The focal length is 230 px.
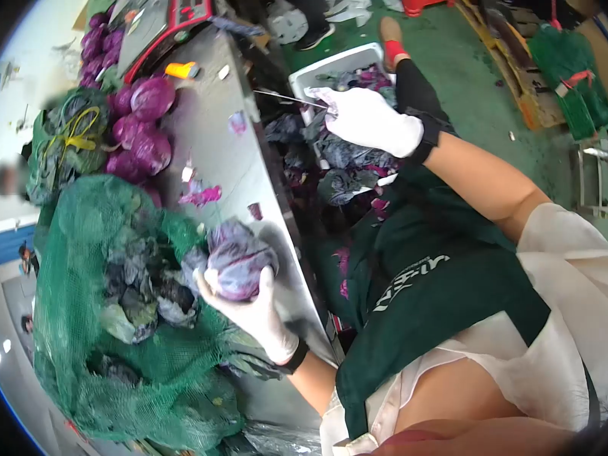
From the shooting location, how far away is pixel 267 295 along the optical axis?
0.318 metres

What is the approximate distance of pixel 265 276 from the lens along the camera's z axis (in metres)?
0.323

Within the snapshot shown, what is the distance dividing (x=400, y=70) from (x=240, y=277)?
2.581 feet

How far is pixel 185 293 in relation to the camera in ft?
1.486

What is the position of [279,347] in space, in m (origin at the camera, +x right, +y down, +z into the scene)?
(-0.038, 0.181, 0.321)

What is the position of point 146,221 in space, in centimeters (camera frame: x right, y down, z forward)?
(-36.0, -1.2, 44.7)

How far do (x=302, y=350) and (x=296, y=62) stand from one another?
1443mm

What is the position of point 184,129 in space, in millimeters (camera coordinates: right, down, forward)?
(-274, -221, 446)

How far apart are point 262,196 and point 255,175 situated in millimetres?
38

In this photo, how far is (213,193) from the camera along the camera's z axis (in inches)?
16.98

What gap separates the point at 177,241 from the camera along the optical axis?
43.0 cm

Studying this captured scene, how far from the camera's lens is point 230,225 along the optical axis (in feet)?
1.352

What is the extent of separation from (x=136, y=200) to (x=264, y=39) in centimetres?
76.0

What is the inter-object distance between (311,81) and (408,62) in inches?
17.34

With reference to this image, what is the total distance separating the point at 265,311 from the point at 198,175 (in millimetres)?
307

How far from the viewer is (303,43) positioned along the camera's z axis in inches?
44.11

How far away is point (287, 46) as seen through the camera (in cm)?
114.3

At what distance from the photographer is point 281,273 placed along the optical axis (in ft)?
1.387
